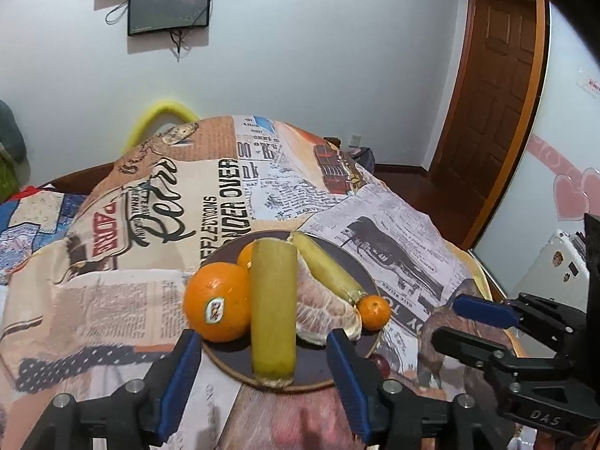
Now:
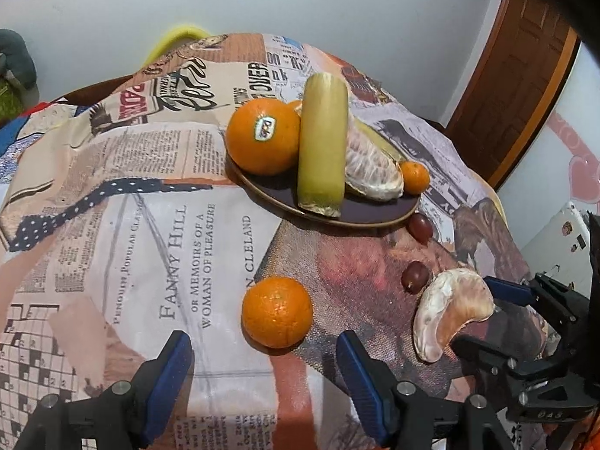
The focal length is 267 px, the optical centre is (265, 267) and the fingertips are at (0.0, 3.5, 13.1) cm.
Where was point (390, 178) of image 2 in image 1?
[347, 325]
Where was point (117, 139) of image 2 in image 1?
[91, 291]
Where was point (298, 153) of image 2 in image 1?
[251, 325]
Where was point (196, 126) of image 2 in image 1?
[161, 275]
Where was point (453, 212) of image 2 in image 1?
[421, 327]
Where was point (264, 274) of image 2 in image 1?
[225, 443]
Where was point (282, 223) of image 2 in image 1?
[241, 388]
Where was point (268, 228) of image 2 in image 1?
[228, 396]
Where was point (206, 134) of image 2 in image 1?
[170, 286]
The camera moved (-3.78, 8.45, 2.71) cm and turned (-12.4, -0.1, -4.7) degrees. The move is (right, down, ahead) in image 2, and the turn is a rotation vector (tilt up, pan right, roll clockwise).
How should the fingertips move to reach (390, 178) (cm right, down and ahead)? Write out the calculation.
Match in image 1: (347, 325)
Lens distortion: too large to triangulate
Depth by eye: about 20.3 cm
Right of the camera: about 10.8 cm
Down from the camera: about -7.7 cm
From the fingertips = (right, down, depth) - fingertips = (10.8, -7.7, 20.3) - (0.0, 3.5, 13.1) = (10.8, -11.2, 7.2) cm
If I closed now, would that point be between the fingertips? no
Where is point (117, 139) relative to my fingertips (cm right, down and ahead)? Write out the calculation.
Match in image 1: (91, 291)
Lens distortion: too large to triangulate
Depth by eye: about 21.4 cm
Right of the camera: about -14.8 cm
Down from the camera: about -12.7 cm
From the fingertips = (right, down, depth) - fingertips = (-14.8, -12.7, 21.4) - (0.0, 3.5, 13.1) = (-14.8, -16.2, 8.3) cm
If I closed now, would that point be between the fingertips? no
